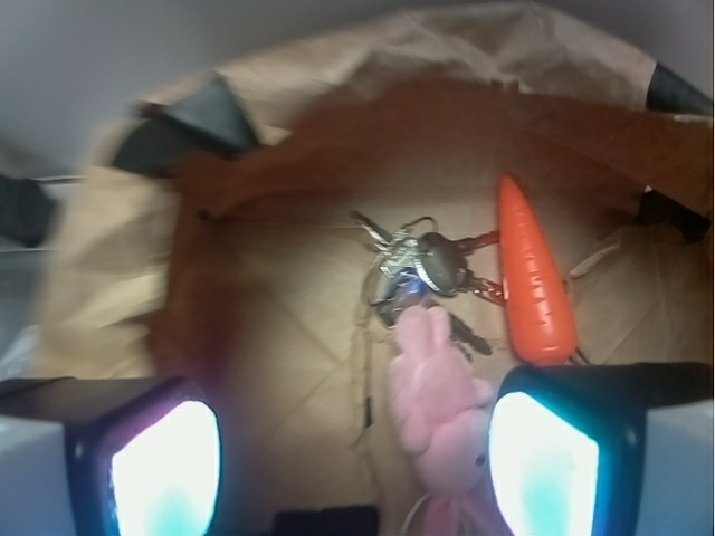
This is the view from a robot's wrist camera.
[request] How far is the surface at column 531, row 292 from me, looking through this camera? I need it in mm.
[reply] Somewhere near 165 millimetres.
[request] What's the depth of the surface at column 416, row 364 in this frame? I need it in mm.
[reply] Roughly 152 millimetres.
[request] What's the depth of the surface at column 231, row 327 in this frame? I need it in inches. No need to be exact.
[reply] I'd estimate 7 inches.
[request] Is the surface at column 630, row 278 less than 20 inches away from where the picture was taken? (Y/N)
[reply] Y
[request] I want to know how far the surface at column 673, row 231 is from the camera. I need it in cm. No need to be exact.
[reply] Looks like 17 centimetres.
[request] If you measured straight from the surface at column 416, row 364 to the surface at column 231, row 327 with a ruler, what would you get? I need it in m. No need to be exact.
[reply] 0.09 metres
